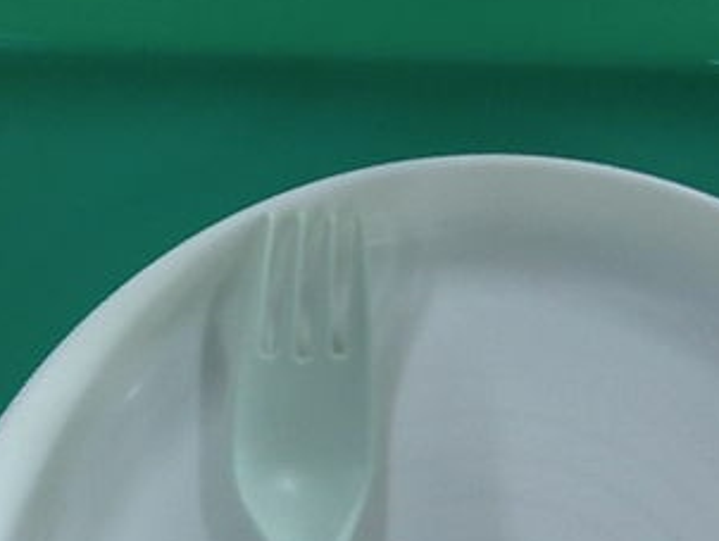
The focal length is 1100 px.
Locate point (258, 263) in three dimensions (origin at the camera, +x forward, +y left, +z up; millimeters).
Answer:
(181, 17, 1)

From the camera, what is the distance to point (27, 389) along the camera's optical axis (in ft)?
0.568

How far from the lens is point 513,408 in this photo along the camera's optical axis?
0.621 ft

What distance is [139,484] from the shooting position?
0.185 meters

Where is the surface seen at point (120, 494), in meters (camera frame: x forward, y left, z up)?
(0.184, 0.040, -0.037)

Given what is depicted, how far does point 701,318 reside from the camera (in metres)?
0.189

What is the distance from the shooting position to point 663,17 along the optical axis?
0.617ft

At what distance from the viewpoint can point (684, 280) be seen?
18.7 cm

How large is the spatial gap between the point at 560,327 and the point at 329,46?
0.064m

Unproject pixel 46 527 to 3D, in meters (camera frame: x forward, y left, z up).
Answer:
(0.181, 0.051, -0.042)

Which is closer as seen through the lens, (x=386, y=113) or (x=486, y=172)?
(x=486, y=172)

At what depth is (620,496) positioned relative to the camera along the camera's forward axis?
18.9 centimetres

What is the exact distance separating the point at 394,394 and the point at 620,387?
39mm

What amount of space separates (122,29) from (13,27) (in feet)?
0.064

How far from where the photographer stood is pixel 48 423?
17.6 cm

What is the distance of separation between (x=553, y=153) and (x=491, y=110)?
0.53 inches

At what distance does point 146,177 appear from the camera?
19.8cm

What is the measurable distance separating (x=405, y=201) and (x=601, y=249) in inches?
1.36

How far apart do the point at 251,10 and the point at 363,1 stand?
0.064 feet
